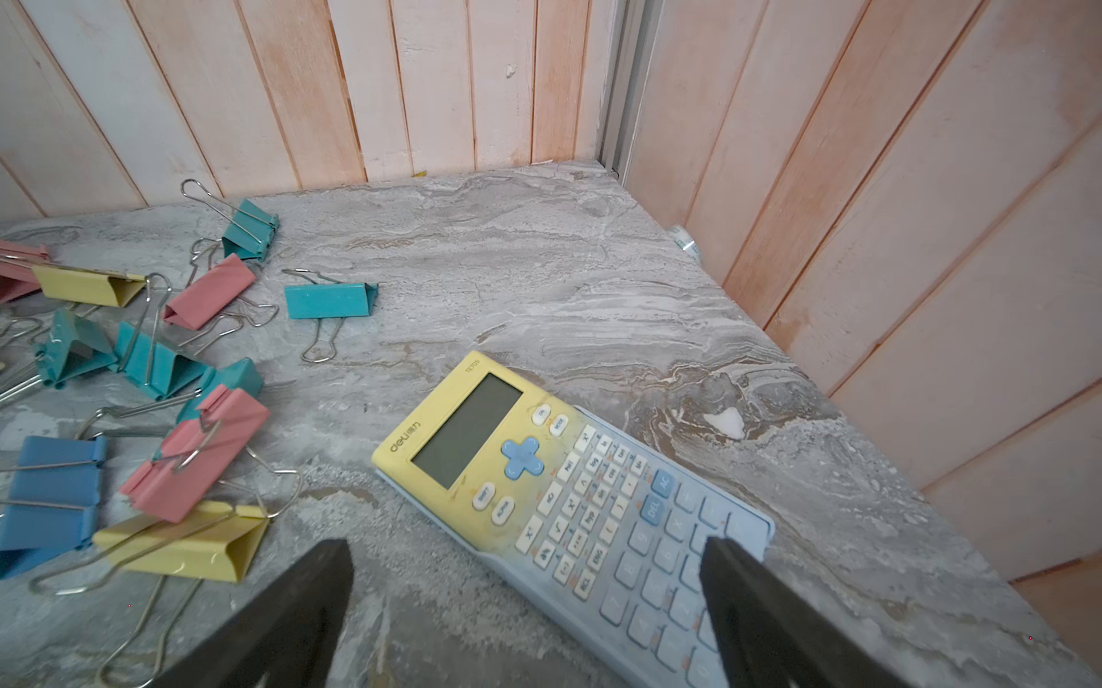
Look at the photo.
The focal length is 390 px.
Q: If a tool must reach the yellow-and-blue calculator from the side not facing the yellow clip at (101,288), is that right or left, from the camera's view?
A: Right.
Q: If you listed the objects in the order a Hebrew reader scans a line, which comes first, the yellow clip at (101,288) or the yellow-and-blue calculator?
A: The yellow-and-blue calculator.
